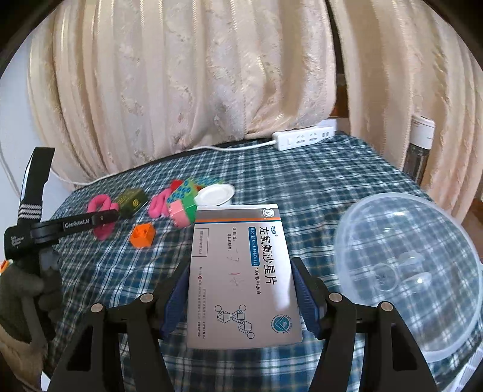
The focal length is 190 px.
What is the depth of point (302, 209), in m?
0.261
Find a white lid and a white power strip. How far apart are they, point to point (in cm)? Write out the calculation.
White lid: at (217, 194), depth ≈ 30.0 cm
White power strip: at (297, 138), depth ≈ 44.0 cm
Gap across the image ≈ 24.4 cm
Depth gap = 44.0 - 30.0 = 14.0 cm
Total distance = √(gap across the image² + depth gap²) = √(24.4² + 14.0²) = 28.1 cm
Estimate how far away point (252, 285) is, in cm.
9.6
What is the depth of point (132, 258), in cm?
23.8
